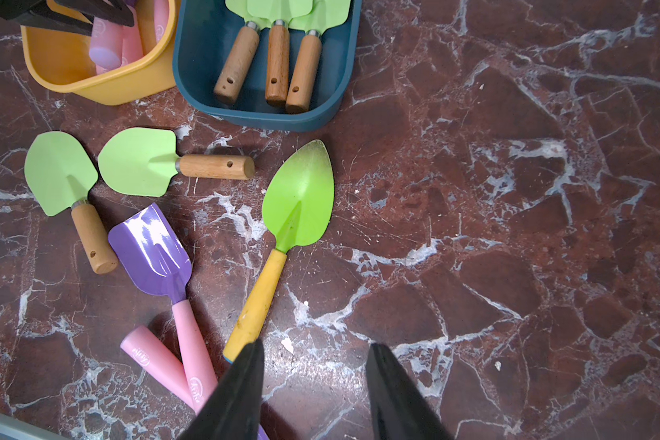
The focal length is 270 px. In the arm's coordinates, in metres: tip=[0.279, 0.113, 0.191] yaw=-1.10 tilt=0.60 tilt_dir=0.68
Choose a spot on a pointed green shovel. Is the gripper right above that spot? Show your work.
Pointed green shovel: at (299, 193)
Going straight down, the gripper lands at: (340, 275)
Error right in the picture ≈ -0.043 m
Error up in the picture ≈ 0.078 m
Picture right, in the arm's axes = (cos(yaw), sin(yaw)) = (cos(-1.10), sin(-1.10)) = (0.454, -0.891)
Picture up, in the arm's axes = (-sin(yaw), cos(yaw)) = (0.891, 0.454)
Move = error right * picture right + error up * picture up = -0.043 * (0.454, -0.891) + 0.078 * (0.891, 0.454) = (0.050, 0.074) m
Goal = tip + move = (0.279, 0.113) + (0.050, 0.074) = (0.329, 0.187) m
Length of the move = sqrt(0.050^2 + 0.074^2) = 0.089 m
Lined up (within 0.02 m)? 0.089 >= 0.02, so no
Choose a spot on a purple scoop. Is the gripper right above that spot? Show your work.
Purple scoop: at (148, 248)
Going straight down, the gripper lands at: (340, 275)
Error right in the picture ≈ -0.204 m
Error up in the picture ≈ 0.022 m
Picture right, in the arm's axes = (cos(yaw), sin(yaw)) = (cos(-1.10), sin(-1.10)) = (0.454, -0.891)
Picture up, in the arm's axes = (-sin(yaw), cos(yaw)) = (0.891, 0.454)
Move = error right * picture right + error up * picture up = -0.204 * (0.454, -0.891) + 0.022 * (0.891, 0.454) = (-0.073, 0.192) m
Goal = tip + move = (0.279, 0.113) + (-0.073, 0.192) = (0.206, 0.305) m
Length of the move = sqrt((-0.073)^2 + 0.192^2) = 0.205 m
Lined up (within 0.02 m)? 0.205 >= 0.02, so no
